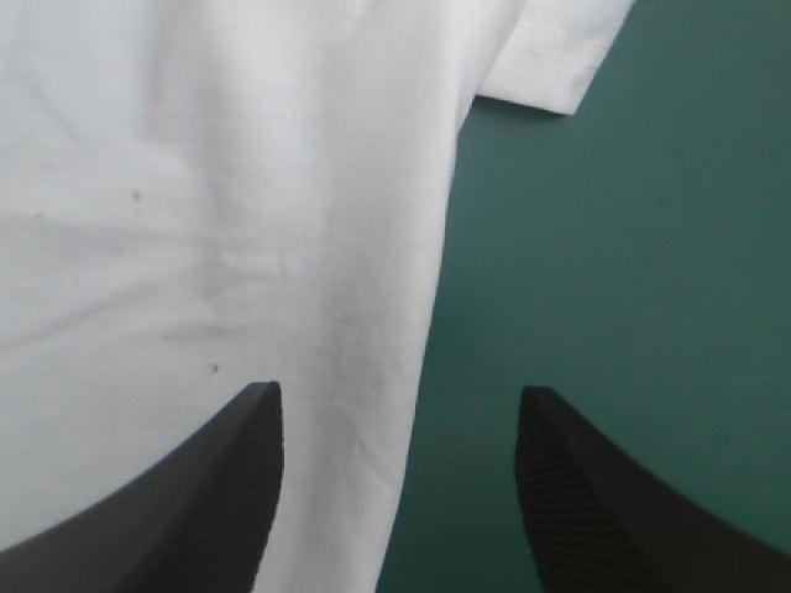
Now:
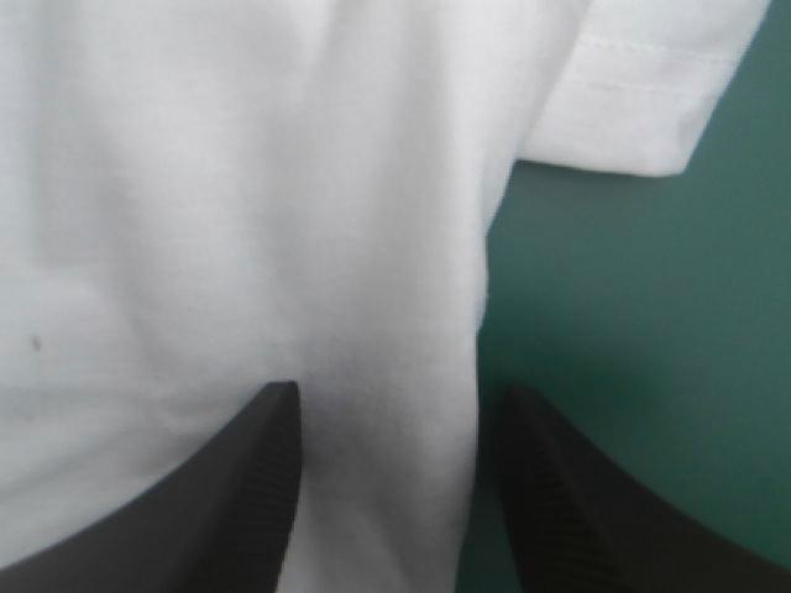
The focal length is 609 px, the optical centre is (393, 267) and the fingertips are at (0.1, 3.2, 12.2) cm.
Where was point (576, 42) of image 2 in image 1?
[516, 24]
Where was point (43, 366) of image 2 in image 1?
[139, 213]
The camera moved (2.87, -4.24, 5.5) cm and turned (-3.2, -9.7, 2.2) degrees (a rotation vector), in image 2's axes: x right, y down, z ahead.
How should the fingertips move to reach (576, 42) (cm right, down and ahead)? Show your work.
Match in image 1: (516, 24)
Lens distortion: small
With the camera's turn undone = (516, 24) rotated by (3.2, 9.7, -2.2) degrees = (622, -37)
Parallax in y = -37 - 42 = -79 px
Pixels from centre = -37 - 267 = -304 px
Depth = (focal length * move down - pixels from centre * move ahead) / parallax = (609 * (-4.24) - (-304) * 5.5) / (-79) = (-2582.16 - (-1672)) / (-79) = -910.16 / (-79) = 11.5 cm
Right of the camera = (x - centre x) * depth / focal length = (576 - 393) * 11.5 / 609 = 3.5 cm
Down from the camera = (y - centre y) * depth / focal length = (42 - 267) * 11.5 / 609 = -4.2 cm
Offset = (right, down, depth) - fingertips = (3.5, -4.2, 11.5) - (0.1, 3.2, 12.2) = (3.4, -7.4, -0.7) cm
If I closed now, would that point be between the fingertips? no
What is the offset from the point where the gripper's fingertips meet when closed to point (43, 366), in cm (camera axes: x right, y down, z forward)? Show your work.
Match in image 1: (139, 213)
Lens distortion: small
With the camera's turn undone = (139, 213) rotated by (3.2, 9.7, -2.2) degrees = (250, 190)
Parallax in x = 250 - 43 = 207 px
Pixels from centre = 250 - 393 = -143 px
Depth = (focal length * move right - pixels from centre * move ahead) / parallax = (609 * 2.87 - (-143) * 5.5) / 207 = (1747.83 - (-786.5)) / 207 = 2534.33 / 207 = 12.2 cm
Right of the camera = (x - centre x) * depth / focal length = (43 - 393) * 12.2 / 609 = -7.0 cm
Down from the camera = (y - centre y) * depth / focal length = (366 - 267) * 12.2 / 609 = 2.0 cm
Offset = (right, down, depth) - fingertips = (-7.0, 2.0, 12.2) - (0.1, 3.2, 12.2) = (-7.1, -1.2, 0.0) cm
If I closed now, would that point be between the fingertips? no
